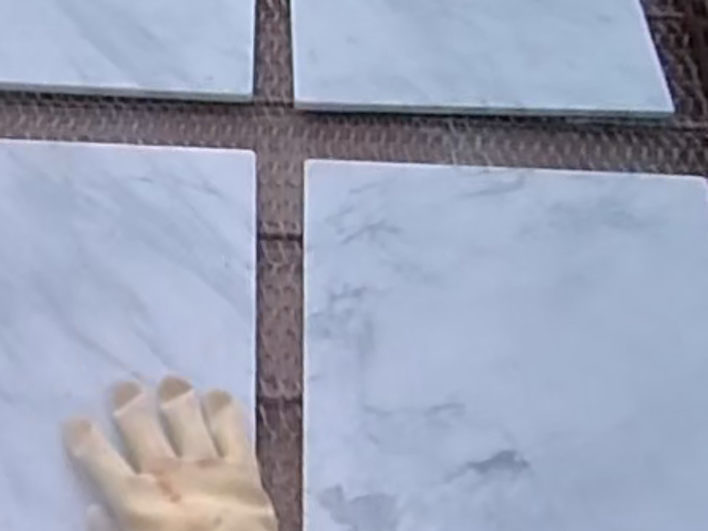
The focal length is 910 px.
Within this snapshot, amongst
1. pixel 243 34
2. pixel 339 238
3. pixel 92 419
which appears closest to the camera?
pixel 92 419

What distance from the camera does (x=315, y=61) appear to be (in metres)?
0.728

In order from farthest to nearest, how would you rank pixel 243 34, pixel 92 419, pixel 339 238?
pixel 243 34 > pixel 339 238 > pixel 92 419

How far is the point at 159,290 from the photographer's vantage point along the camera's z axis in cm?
60.1

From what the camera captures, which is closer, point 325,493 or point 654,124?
point 325,493

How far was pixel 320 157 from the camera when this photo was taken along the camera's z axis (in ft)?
2.273

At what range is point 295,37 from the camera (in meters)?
0.746

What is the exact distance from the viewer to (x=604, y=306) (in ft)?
2.090

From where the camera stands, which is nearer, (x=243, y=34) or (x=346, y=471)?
(x=346, y=471)

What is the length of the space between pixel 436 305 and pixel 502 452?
11.0 cm

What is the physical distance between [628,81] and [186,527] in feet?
1.651

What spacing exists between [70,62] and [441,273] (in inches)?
13.05

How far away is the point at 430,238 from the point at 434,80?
148 mm

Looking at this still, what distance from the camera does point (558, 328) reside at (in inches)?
24.71

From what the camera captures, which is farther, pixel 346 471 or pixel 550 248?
pixel 550 248

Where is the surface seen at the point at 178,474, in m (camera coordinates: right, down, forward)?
(-0.101, 0.120, 0.512)

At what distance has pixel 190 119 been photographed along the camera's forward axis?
0.697 meters

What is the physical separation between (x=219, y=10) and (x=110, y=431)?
0.371 meters

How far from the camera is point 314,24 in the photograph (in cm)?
74.9

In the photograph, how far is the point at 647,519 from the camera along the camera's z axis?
1.876ft

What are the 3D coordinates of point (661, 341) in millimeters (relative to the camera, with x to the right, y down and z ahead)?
(202, 50, 629)

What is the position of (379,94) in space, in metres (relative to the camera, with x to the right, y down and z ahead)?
(0.018, -0.135, 0.720)

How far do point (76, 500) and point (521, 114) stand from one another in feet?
1.466
